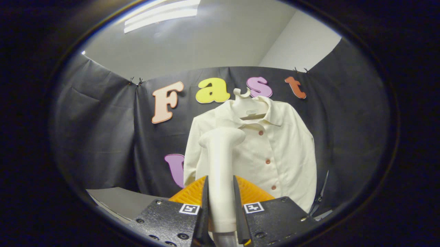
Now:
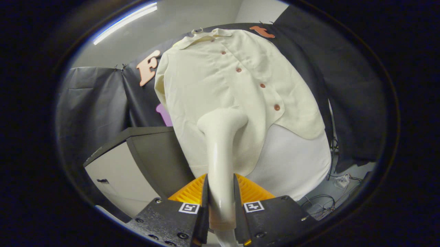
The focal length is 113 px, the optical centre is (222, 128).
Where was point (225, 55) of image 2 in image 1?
[269, 164]
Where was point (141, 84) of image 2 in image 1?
[153, 121]
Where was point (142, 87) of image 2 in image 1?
[154, 125]
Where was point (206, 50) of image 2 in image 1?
[252, 151]
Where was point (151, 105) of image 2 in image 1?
[159, 151]
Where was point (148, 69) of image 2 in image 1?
[165, 105]
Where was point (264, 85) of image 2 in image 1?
hidden
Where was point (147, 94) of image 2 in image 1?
[157, 136]
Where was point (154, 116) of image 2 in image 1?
[162, 164]
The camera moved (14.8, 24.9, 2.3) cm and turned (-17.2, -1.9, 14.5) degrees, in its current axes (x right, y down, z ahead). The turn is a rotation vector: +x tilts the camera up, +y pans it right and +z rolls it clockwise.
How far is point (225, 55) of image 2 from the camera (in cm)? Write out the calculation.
In image 1: (269, 164)
Lens distortion: too large to triangulate
Depth ≈ 27.4 cm
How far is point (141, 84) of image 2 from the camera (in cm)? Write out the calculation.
In image 1: (153, 121)
Lens distortion: too large to triangulate
Depth ≈ 62.9 cm
